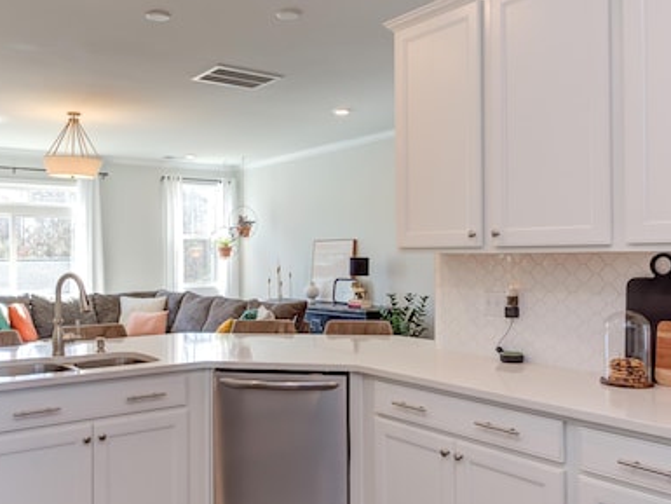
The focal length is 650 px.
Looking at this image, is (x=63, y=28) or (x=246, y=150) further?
(x=246, y=150)

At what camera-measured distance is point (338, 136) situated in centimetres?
698

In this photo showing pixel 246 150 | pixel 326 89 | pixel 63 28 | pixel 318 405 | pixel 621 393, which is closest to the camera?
pixel 621 393

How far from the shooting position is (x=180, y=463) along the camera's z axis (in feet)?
8.89

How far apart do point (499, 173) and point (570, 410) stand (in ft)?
3.17

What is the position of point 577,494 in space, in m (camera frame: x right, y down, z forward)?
(0.71, 0.71, 1.97)

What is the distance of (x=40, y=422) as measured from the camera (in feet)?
7.70

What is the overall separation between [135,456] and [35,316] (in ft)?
15.7

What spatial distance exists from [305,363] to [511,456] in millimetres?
935

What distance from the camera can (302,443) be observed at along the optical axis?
2.72 meters

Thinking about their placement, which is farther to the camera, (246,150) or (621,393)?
(246,150)

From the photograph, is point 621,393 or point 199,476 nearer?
point 621,393

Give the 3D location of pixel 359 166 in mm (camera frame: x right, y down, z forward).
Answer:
(254, -933, 7183)

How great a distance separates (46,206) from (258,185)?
2.74 m

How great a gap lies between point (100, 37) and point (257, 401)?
7.38ft

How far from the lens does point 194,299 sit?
7.01 meters

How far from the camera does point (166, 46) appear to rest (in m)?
3.77

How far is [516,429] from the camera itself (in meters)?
2.12

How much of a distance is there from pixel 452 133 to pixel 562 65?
499 millimetres

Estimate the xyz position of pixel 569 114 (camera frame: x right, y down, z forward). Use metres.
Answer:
(0.80, -0.48, 2.34)

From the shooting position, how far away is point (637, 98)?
7.08 feet

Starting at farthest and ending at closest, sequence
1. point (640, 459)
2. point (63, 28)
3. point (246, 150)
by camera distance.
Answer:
1. point (246, 150)
2. point (63, 28)
3. point (640, 459)

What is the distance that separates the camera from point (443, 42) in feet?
8.99
